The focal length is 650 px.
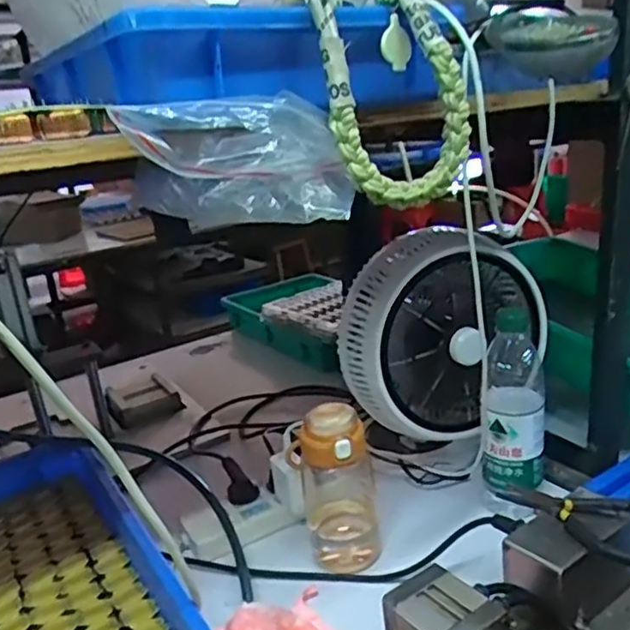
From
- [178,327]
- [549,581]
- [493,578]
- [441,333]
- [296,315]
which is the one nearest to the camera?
[549,581]

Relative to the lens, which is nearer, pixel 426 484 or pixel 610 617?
pixel 610 617

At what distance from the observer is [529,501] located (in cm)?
53.9

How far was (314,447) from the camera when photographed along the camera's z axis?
60.3 centimetres

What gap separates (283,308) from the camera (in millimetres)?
1165

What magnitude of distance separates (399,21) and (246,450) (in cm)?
64.6

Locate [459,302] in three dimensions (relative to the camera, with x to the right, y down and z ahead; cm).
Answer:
(16.2, -1.4, 71.8)

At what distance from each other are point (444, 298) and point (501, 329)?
13.0 centimetres

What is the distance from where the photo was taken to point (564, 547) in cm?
48.1

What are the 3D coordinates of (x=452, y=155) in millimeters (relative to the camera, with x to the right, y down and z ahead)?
(84, -97, 395)

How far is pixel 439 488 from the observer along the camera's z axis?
0.745 meters

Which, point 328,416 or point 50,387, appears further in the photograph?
point 328,416

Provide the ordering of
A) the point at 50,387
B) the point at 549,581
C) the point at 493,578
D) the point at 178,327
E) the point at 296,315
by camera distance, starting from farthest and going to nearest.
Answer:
1. the point at 178,327
2. the point at 296,315
3. the point at 493,578
4. the point at 549,581
5. the point at 50,387

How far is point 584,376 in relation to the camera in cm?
80.7

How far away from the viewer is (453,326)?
741 millimetres

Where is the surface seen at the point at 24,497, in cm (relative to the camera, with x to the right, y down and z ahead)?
(-34.0, 21.4, 76.0)

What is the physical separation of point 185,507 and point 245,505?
0.220 feet

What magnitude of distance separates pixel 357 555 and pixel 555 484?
0.815 ft

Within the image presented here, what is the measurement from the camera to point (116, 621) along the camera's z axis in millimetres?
559

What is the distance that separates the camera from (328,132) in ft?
1.268

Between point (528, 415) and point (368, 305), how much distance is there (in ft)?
0.659

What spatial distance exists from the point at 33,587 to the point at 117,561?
0.258 ft

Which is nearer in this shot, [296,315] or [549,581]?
[549,581]
